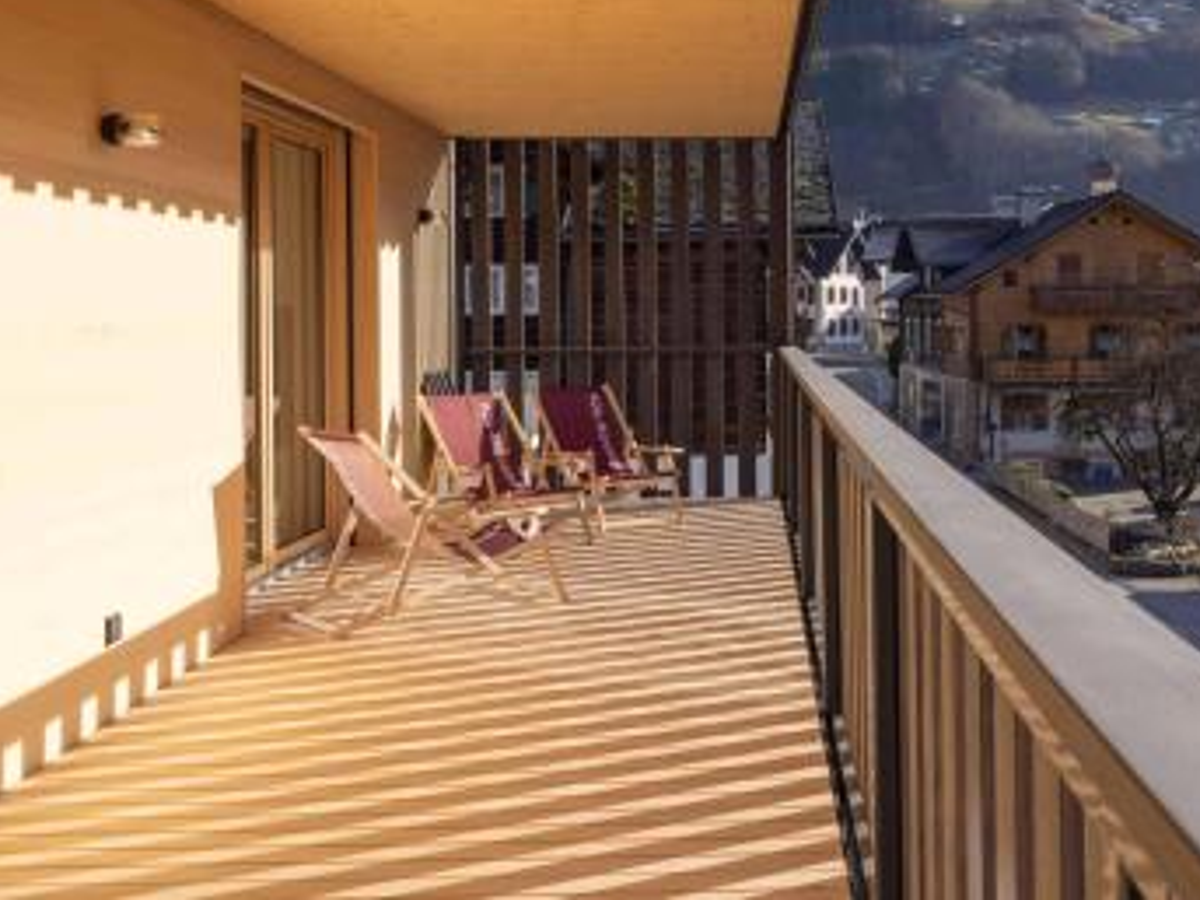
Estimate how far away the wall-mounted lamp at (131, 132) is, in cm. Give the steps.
Endpoints: (98, 127), (163, 133)
Physical span: about 17.6 cm
Apparent span = sqrt((163 - 98)^2 + (133 - 127)^2) = 65 px
Focal length: about 1590 px
Distance = focal length * physical span / apparent span = 1590 * 17.6 / 65 = 430.5 cm
